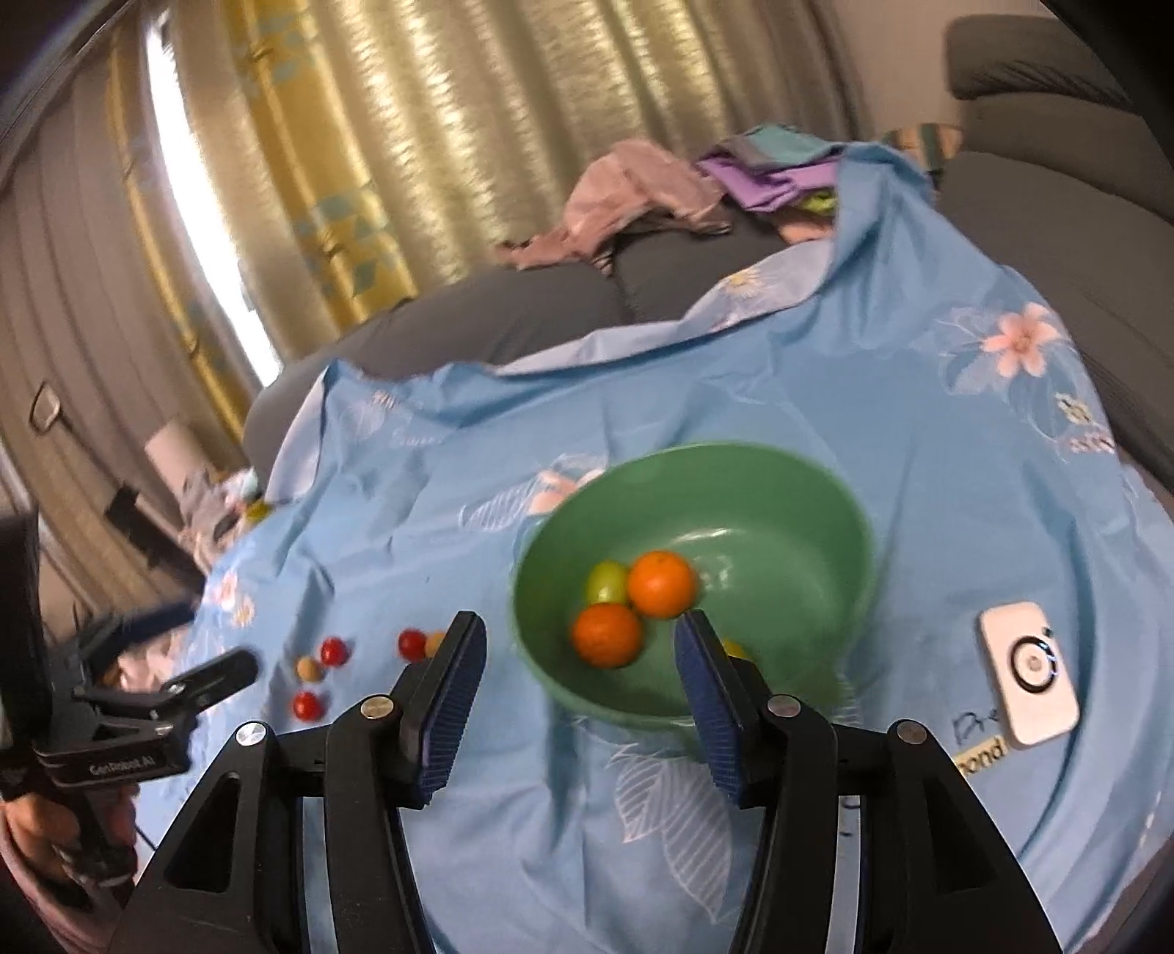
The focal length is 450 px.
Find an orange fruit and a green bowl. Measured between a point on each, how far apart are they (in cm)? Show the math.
Orange fruit: pixel (605, 634), depth ~ 26.7 cm
Green bowl: pixel (776, 538), depth ~ 29.5 cm
Offset across the image ~ 13.3 cm
Depth offset = 29.5 - 26.7 = 2.8 cm
Straight-line distance = sqrt(offset across the image**2 + depth offset**2) = sqrt(13.3**2 + 2.8**2) = 13.6 cm
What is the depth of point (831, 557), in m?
0.247
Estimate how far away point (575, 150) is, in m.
0.851
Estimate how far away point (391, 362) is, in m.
0.642
